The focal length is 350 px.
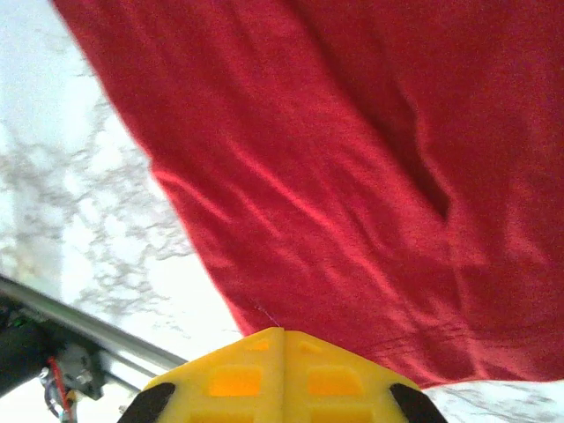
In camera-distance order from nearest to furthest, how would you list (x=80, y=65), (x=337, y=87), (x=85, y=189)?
(x=337, y=87), (x=80, y=65), (x=85, y=189)

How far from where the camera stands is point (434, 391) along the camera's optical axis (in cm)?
17.6

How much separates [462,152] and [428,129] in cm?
1.5

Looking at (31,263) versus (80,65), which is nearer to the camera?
(80,65)

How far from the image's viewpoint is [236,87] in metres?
0.17

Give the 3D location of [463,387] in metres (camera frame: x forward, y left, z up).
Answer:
(0.168, -0.089, -0.085)

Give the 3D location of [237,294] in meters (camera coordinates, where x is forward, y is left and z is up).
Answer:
(0.210, 0.027, -0.049)

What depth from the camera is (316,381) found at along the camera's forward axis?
0.07 meters

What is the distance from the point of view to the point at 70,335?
0.34 m

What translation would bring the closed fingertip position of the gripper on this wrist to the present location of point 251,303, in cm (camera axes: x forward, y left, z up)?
(11.4, 1.9, -1.7)

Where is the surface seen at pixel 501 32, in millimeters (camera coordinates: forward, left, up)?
(117, -75, 62)

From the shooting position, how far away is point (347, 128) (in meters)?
0.15

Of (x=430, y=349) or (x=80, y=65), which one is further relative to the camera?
(x=80, y=65)

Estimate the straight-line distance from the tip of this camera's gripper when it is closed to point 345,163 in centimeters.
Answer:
8.9

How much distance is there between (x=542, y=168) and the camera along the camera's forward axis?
0.12 meters

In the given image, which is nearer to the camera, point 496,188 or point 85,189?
point 496,188

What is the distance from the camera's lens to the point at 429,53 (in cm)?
12.8

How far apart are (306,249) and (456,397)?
0.342ft

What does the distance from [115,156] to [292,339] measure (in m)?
0.20

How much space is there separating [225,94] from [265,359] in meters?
0.14

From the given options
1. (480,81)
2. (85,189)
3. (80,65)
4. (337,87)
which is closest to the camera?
(480,81)

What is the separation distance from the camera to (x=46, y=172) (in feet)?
0.93

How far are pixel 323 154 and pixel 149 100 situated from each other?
0.11 m

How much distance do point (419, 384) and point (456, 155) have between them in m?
0.11

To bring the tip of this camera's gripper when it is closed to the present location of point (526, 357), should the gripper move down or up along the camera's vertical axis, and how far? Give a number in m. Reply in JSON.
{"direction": "down", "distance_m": 0.020}

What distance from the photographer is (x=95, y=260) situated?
0.29 meters

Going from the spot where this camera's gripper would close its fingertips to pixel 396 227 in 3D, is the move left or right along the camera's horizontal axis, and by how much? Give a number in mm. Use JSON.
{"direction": "right", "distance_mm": 50}
